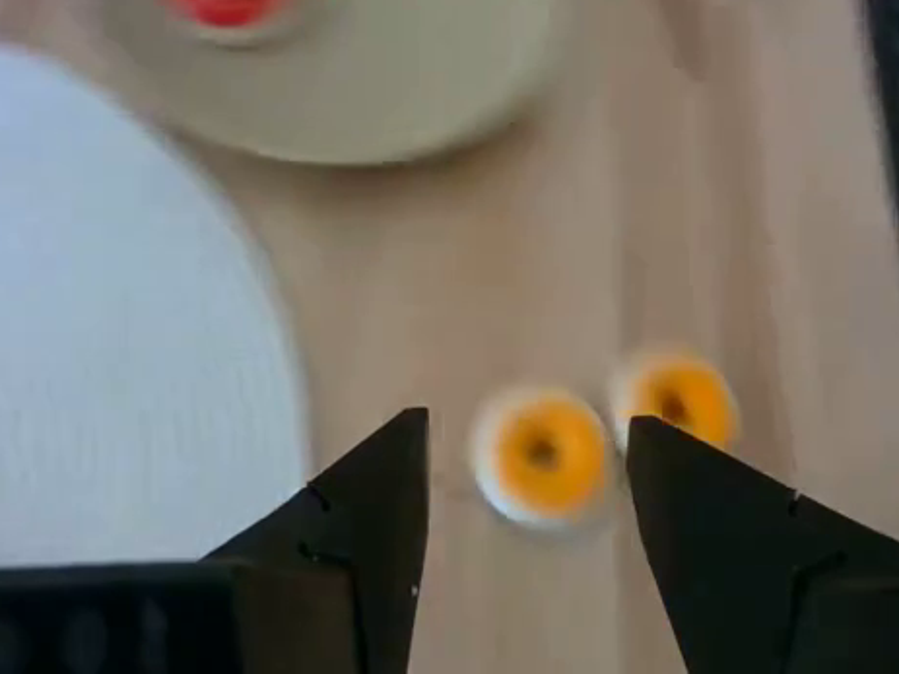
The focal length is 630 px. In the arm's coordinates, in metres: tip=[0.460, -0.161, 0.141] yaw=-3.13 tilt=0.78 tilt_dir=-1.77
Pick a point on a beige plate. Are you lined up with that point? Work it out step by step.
Beige plate: at (408, 65)
Going straight down, the gripper lands at: (439, 521)
Gap right in the image ≈ -0.022 m
Gap up in the image ≈ 0.187 m
Image right, in the arm's axes = (cos(yaw), sin(yaw)) = (cos(-3.13), sin(-3.13)) = (-1.000, -0.012)
Image up, in the arm's axes = (-sin(yaw), cos(yaw)) = (0.012, -1.000)
Move = gap right · image right + gap up · image up = -0.022 · (-1.000, -0.012) + 0.187 · (0.012, -1.000) = (0.024, -0.187) m
Target = tip + move = (0.460, -0.161) + (0.024, -0.187) = (0.484, -0.348) m
Length of the move = √(0.024² + (-0.187)²) = 0.189 m
Lined up (within 0.02 m)? 0.189 ≥ 0.02, so no
